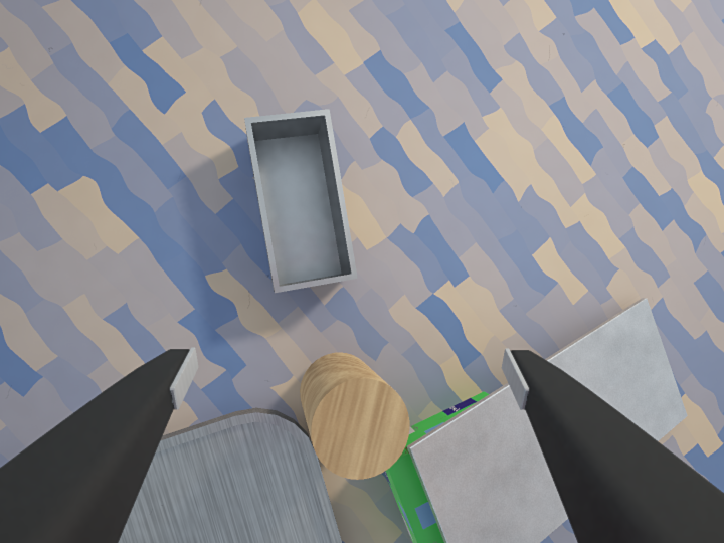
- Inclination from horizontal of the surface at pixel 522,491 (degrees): 13 degrees
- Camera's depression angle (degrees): 79 degrees
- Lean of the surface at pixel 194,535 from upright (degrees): 90 degrees
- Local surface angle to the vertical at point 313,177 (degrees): 90 degrees
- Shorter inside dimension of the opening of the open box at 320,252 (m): 0.041 m
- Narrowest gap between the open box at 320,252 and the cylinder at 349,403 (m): 0.047 m
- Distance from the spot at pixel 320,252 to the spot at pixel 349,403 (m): 0.107 m
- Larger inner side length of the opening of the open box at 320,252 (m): 0.091 m
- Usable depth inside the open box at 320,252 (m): 0.037 m
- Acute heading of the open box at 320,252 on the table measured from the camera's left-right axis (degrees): 80 degrees
